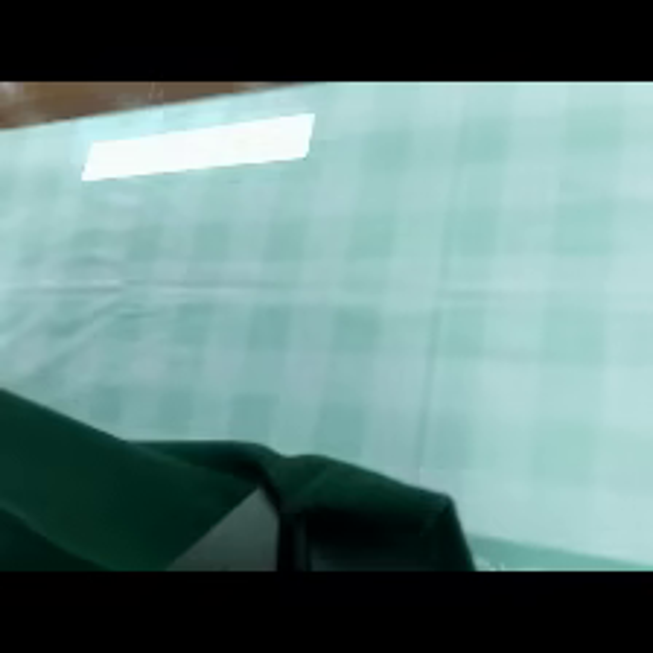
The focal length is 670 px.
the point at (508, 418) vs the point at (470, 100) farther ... The point at (470, 100)
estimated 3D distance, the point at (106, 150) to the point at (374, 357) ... 397 mm
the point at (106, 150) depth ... 714 mm
